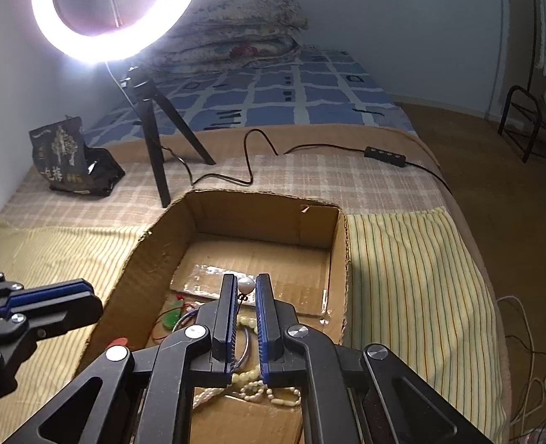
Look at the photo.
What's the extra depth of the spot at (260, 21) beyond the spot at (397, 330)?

54.2 cm

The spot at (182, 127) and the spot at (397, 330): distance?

38.0 cm

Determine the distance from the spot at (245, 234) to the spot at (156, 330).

13.7 cm

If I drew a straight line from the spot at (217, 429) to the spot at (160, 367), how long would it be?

15.0 cm

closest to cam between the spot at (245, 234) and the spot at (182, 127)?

The spot at (245, 234)

